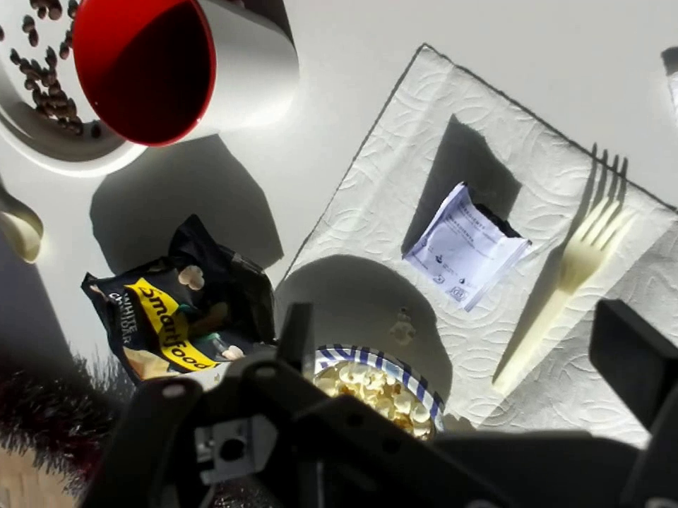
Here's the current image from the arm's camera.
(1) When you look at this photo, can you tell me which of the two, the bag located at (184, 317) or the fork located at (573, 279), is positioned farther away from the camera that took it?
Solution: the bag
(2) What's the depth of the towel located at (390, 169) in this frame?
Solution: 14.3 inches
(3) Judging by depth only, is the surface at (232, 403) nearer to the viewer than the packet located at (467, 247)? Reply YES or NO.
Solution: YES
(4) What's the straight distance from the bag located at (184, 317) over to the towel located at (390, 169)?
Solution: 7.6 inches
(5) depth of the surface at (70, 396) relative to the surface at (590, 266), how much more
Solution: 8.8 inches
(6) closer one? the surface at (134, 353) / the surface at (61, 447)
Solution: the surface at (134, 353)
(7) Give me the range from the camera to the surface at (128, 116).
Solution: 12.6 inches
